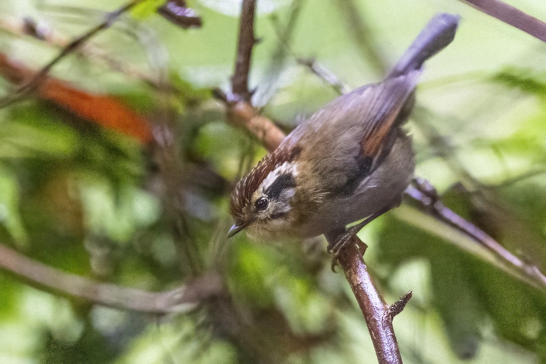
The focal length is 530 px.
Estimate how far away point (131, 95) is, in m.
0.199
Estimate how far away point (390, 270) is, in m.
0.171
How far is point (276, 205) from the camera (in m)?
0.166
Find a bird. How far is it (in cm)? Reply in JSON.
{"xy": [341, 155], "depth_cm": 16.8}
